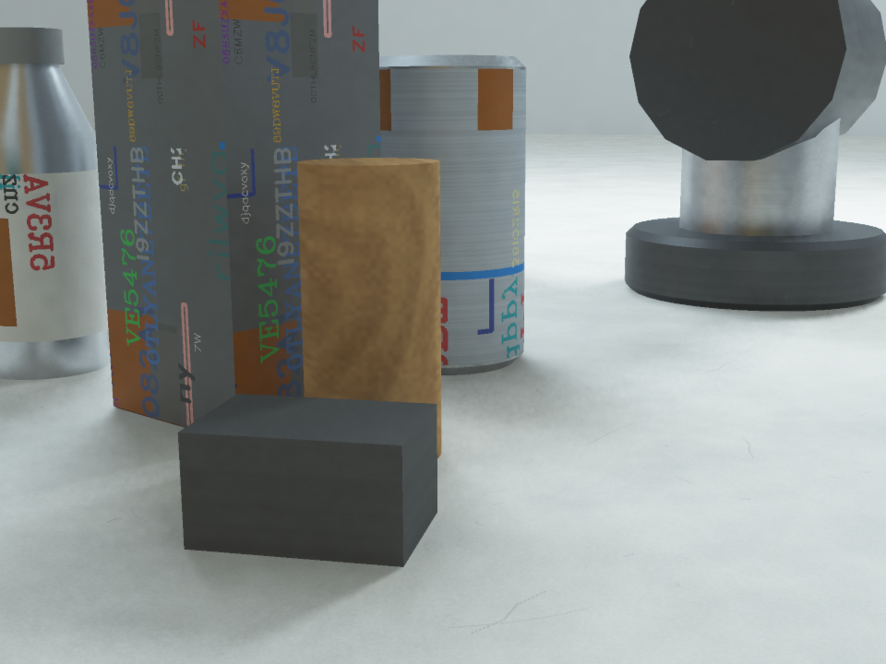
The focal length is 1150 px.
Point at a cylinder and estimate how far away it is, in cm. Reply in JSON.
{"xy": [371, 279], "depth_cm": 32.0}
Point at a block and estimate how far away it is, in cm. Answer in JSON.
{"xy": [310, 479], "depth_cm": 26.6}
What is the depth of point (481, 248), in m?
0.438
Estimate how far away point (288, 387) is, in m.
0.374
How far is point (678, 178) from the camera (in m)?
1.523
